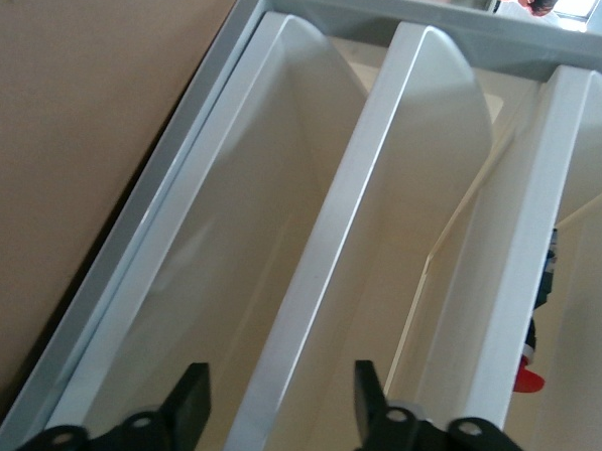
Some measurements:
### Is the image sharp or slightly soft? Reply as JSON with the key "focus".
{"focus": "slightly soft"}

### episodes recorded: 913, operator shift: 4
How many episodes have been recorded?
913 episodes have been recorded.

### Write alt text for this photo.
A robot gripper's black fingers hover over a pale container split into deep slots by upright dividers.

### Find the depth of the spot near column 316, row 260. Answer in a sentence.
The distance from the camera to the spot near column 316, row 260 is 0.145 m.

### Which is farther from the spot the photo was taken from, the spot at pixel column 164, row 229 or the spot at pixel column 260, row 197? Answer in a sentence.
Looking at the spot at pixel column 164, row 229 and the spot at pixel column 260, row 197, the one further back is the spot at pixel column 260, row 197.

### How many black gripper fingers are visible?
Two black fingers

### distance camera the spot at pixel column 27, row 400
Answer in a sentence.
The spot at pixel column 27, row 400 appears at a camera distance of 0.138 m.

